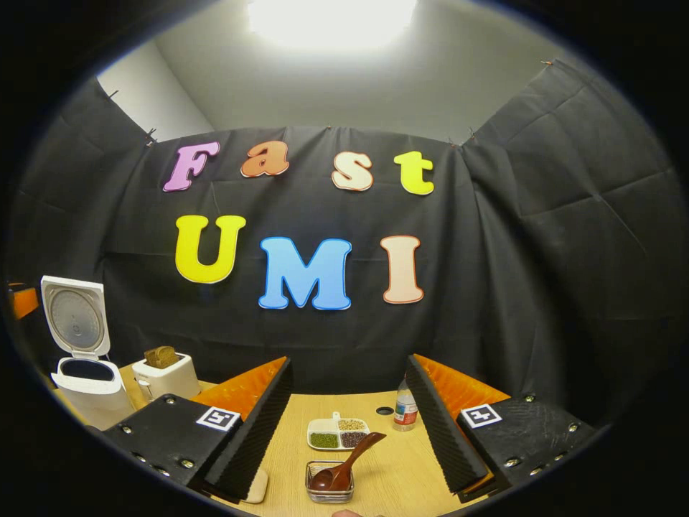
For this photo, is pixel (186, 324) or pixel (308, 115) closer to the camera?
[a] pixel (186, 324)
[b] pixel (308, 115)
[a] pixel (186, 324)

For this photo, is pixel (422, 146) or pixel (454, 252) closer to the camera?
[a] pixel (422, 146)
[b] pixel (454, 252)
[b] pixel (454, 252)

